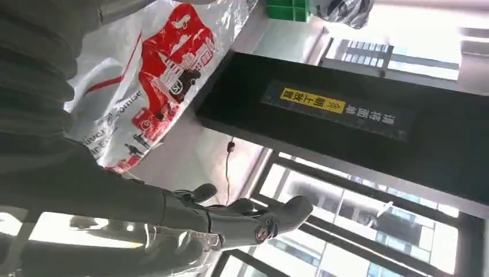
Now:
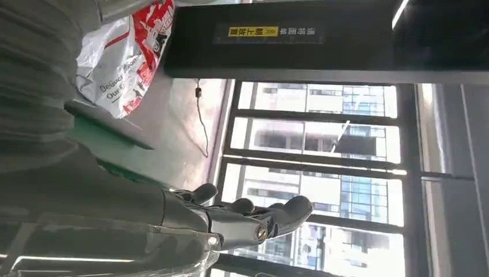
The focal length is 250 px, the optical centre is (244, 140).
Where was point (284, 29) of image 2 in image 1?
[352, 107]
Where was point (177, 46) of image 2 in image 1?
[217, 93]
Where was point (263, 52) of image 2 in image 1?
[318, 130]
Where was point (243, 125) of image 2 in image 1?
[279, 173]
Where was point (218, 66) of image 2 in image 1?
[256, 131]
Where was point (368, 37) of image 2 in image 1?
[475, 151]
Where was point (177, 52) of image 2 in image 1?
[217, 100]
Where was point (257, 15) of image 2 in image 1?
[323, 82]
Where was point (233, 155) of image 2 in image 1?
[259, 201]
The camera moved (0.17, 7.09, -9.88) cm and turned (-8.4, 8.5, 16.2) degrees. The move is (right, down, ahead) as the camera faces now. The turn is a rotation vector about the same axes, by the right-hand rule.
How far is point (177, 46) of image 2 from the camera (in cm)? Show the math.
In image 1: (217, 93)
Lens distortion: small
With the camera's turn undone = (217, 93) rotated by (8.4, -8.5, -16.2) degrees = (159, 68)
Disparity in y = 68 − 46 = 22 px
Pixels from centre = 68 − 140 = -72 px
Depth = (focal length × move down − pixels from centre × move ahead) / disparity = (250 × 7.09 − (-72) × (-9.88)) / 22 = (1772.5 − 711.36) / 22 = 1061.14 / 22 = 48.2 cm
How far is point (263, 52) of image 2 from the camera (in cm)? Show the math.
In image 1: (318, 130)
Lens distortion: small
With the camera's turn undone = (318, 130) rotated by (8.4, -8.5, -16.2) degrees = (270, 79)
Disparity in y = 79 − 52 = 27 px
Pixels from centre = 79 − 140 = -61 px
Depth = (focal length × move down − pixels from centre × move ahead) / disparity = (250 × 7.09 − (-61) × (-9.88)) / 27 = (1772.5 − 602.68) / 27 = 1169.82 / 27 = 43.3 cm
